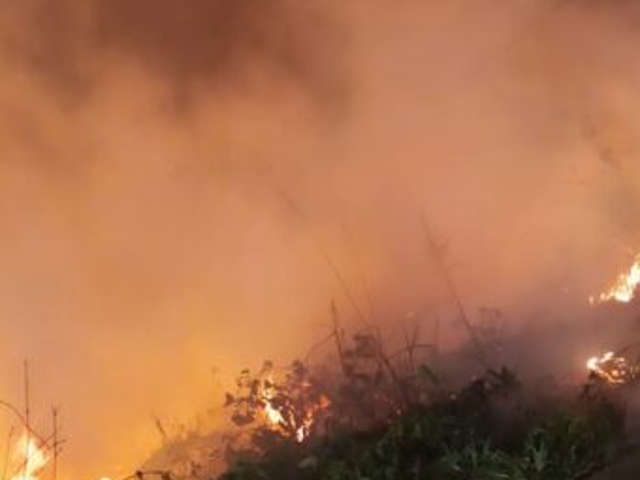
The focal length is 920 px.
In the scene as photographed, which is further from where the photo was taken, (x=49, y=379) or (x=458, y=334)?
(x=49, y=379)

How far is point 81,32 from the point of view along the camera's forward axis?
8.46 m

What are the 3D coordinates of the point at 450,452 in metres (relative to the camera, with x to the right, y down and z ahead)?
(0.43, 0.69, 3.05)

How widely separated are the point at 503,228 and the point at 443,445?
9.62 ft

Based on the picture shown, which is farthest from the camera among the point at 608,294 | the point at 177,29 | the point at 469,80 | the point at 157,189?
the point at 177,29

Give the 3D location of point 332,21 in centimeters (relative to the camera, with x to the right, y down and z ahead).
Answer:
(9, -156, 657)

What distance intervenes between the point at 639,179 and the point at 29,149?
495 cm

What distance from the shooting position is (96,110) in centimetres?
776

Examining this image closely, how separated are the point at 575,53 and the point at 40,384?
4.92 m

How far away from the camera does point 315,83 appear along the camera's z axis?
6.61m

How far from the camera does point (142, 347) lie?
24.2 feet

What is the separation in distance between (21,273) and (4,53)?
6.19 ft

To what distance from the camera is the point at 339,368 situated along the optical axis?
495cm

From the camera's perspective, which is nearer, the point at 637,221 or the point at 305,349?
the point at 637,221

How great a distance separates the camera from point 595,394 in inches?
132

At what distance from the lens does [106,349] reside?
755cm

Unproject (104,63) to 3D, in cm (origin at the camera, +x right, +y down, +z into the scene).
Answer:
(-177, -149, 800)

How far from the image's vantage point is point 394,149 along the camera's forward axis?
6.28 m

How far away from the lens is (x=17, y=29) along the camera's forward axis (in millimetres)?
8377

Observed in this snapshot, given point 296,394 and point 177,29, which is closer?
point 296,394

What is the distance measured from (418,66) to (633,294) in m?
2.23

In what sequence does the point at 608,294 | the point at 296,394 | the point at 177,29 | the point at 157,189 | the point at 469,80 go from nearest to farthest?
the point at 296,394 → the point at 608,294 → the point at 469,80 → the point at 157,189 → the point at 177,29

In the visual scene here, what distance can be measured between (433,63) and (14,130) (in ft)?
12.3
